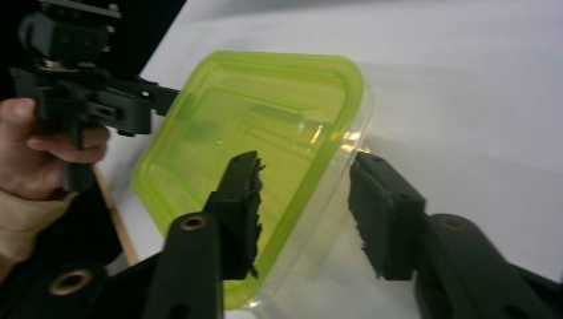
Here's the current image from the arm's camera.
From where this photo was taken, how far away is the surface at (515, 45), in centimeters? Roughly 12.8cm
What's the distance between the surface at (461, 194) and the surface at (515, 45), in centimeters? Roughly 7.2cm
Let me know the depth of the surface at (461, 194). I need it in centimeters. Roughly 12.0cm
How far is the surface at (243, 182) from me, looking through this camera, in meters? Roughly 0.083m
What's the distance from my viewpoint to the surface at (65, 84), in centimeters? Roughly 20.6cm
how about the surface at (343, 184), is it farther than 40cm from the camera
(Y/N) N
